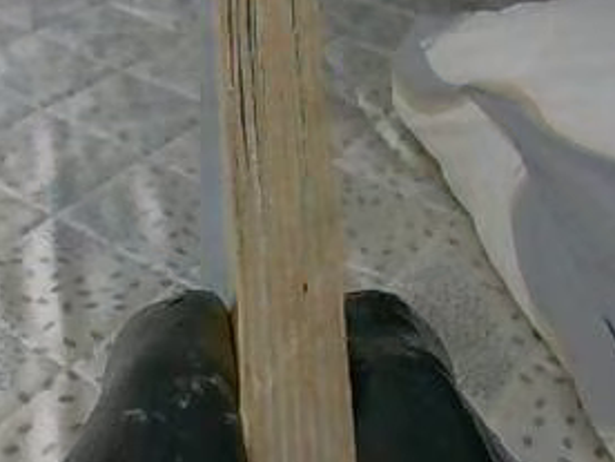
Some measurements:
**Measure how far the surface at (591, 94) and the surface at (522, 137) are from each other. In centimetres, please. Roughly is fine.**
They're about 5 centimetres apart.

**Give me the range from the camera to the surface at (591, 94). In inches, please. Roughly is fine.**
22 inches from the camera.

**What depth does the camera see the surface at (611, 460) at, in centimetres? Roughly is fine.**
Approximately 52 centimetres.

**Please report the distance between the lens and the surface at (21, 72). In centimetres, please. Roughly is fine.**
It's about 71 centimetres away.

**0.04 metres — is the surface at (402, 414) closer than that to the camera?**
No.

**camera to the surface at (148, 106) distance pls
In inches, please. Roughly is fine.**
Maybe 28 inches.

